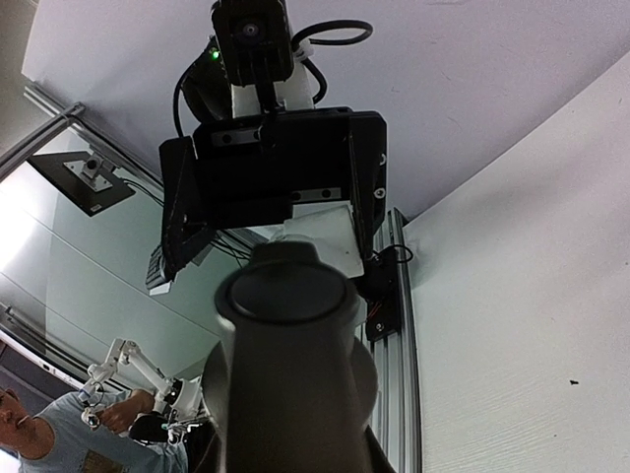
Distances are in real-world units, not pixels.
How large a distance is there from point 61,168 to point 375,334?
0.757 metres

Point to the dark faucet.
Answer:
(286, 384)

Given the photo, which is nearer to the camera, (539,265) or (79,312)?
(539,265)

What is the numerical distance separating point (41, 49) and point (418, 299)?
959 mm

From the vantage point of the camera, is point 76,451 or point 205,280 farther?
point 205,280

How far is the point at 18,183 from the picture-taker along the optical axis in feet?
4.438

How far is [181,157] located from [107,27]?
0.593 m

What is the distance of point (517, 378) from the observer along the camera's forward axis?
0.331 meters

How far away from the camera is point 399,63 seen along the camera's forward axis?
20.26 inches

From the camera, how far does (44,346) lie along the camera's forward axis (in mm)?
2789

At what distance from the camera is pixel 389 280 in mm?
613

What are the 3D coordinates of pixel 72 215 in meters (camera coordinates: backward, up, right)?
(-1.390, 0.108, -1.156)

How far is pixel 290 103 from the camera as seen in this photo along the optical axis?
20.1 centimetres

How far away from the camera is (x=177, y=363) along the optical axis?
7.322 ft

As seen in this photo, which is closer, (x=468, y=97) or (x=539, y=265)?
(x=539, y=265)

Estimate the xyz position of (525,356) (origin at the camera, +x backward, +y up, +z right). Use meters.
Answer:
(-0.339, -0.145, 0.265)

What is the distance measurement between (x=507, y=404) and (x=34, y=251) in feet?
7.958

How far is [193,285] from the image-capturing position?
1.593m
